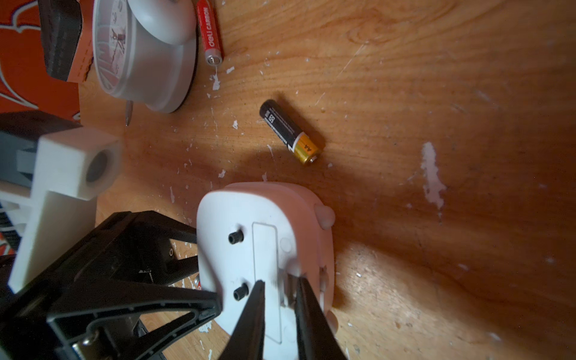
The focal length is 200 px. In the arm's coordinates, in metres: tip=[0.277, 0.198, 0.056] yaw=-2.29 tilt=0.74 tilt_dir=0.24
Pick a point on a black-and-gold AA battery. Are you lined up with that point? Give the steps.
Black-and-gold AA battery: at (289, 132)
Where the gripper would land if lowered straight down: (286, 287)
Error right in the picture ≈ -0.017 m
Error up in the picture ≈ 0.074 m
Picture right, in the arm's axes = (cos(yaw), sin(yaw)) = (cos(-2.29), sin(-2.29)) = (-0.659, -0.752)
Picture up, in the arm's axes = (-sin(yaw), cos(yaw)) = (0.752, -0.659)
Move = error right · picture right + error up · picture up = -0.017 · (-0.659, -0.752) + 0.074 · (0.752, -0.659) = (0.067, -0.036) m
Target = tip + move = (0.277, 0.198) + (0.067, -0.036) = (0.344, 0.162) m
Distance to move = √(0.067² + (-0.036)²) = 0.076 m
Lined up (within 0.02 m)? 0.076 ≥ 0.02, so no
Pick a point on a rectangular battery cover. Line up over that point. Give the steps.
Rectangular battery cover: at (265, 249)
Where the gripper would land if lowered straight down: (286, 287)
Error right in the picture ≈ -0.013 m
Error up in the picture ≈ 0.015 m
Picture right, in the arm's axes = (cos(yaw), sin(yaw)) = (cos(-2.29), sin(-2.29)) = (-0.659, -0.752)
Picture up, in the arm's axes = (-sin(yaw), cos(yaw)) = (0.752, -0.659)
Move = error right · picture right + error up · picture up = -0.013 · (-0.659, -0.752) + 0.015 · (0.752, -0.659) = (0.020, 0.000) m
Target = tip + move = (0.277, 0.198) + (0.020, 0.000) = (0.297, 0.198) m
Distance to move = √(0.020² + 0.000²) = 0.02000 m
Lined up already (within 0.02 m)? 0.02000 ≥ 0.02, so no
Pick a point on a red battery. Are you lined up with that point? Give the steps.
Red battery: at (210, 30)
Where the gripper would land if lowered straight down: (286, 287)
Error right in the picture ≈ -0.097 m
Error up in the picture ≈ 0.157 m
Picture right, in the arm's axes = (cos(yaw), sin(yaw)) = (cos(-2.29), sin(-2.29)) = (-0.659, -0.752)
Picture up, in the arm's axes = (-sin(yaw), cos(yaw)) = (0.752, -0.659)
Move = error right · picture right + error up · picture up = -0.097 · (-0.659, -0.752) + 0.157 · (0.752, -0.659) = (0.182, -0.031) m
Target = tip + move = (0.277, 0.198) + (0.182, -0.031) = (0.459, 0.167) m
Distance to move = √(0.182² + (-0.031)²) = 0.185 m
Lined up (within 0.02 m)? 0.185 ≥ 0.02, so no
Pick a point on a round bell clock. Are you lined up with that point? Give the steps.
Round bell clock: at (140, 53)
Where the gripper would land if lowered straight down: (286, 287)
Error right in the picture ≈ -0.142 m
Error up in the picture ≈ 0.139 m
Picture right, in the arm's axes = (cos(yaw), sin(yaw)) = (cos(-2.29), sin(-2.29)) = (-0.659, -0.752)
Picture up, in the arm's axes = (-sin(yaw), cos(yaw)) = (0.752, -0.659)
Move = error right · picture right + error up · picture up = -0.142 · (-0.659, -0.752) + 0.139 · (0.752, -0.659) = (0.198, 0.015) m
Target = tip + move = (0.277, 0.198) + (0.198, 0.015) = (0.475, 0.213) m
Distance to move = √(0.198² + 0.015²) = 0.199 m
Lined up (within 0.02 m)? 0.199 ≥ 0.02, so no
